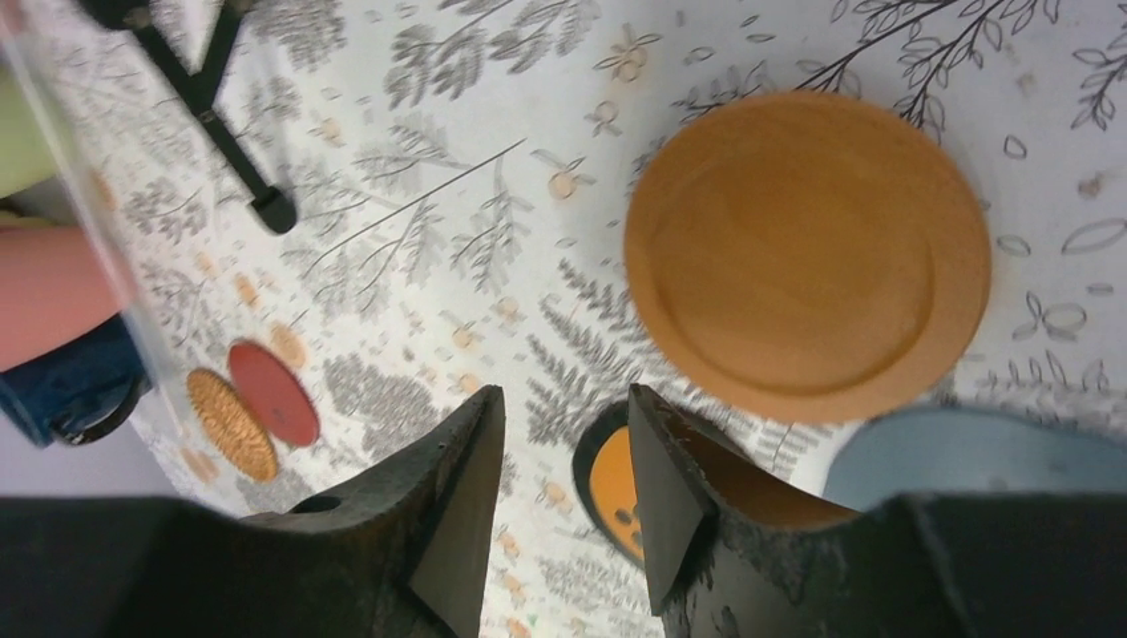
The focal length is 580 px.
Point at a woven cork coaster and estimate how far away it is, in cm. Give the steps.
Location: (233, 428)
Edges: (190, 372), (269, 478)
Span in pixels = √((269 - 190)² + (478 - 372)²) = 132 px
Real span ≈ 9.8 cm
Depth = focal length × real span / span in pixels = 580 × 9.8 / 132 = 43.1 cm
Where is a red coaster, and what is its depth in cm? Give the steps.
Location: (271, 392)
Edges: (234, 344), (310, 443)
Span in pixels = √((310 - 234)² + (443 - 344)²) = 125 px
Real span ≈ 8.0 cm
Depth = focal length × real span / span in pixels = 580 × 8.0 / 125 = 37.1 cm
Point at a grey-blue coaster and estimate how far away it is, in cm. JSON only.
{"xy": [929, 448], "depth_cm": 15.3}
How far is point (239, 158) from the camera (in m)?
0.22
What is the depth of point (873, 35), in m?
0.12
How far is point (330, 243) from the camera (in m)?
0.26
